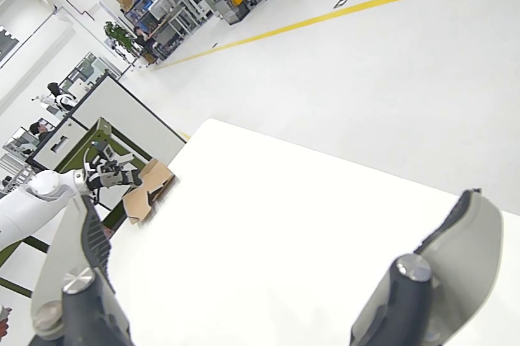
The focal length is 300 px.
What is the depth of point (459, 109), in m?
1.075
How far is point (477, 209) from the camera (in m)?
0.078
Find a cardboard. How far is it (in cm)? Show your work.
Location: (154, 176)
Opposite edges: (128, 218), (163, 164)
Size in the image = √((163 - 128)² + (218 - 164)²) = 64 px
Actual size ≈ 16.1 cm
Depth = focal length × actual size / size in the image = 300 × 16.1 / 64 = 75.5 cm
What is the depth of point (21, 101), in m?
4.776
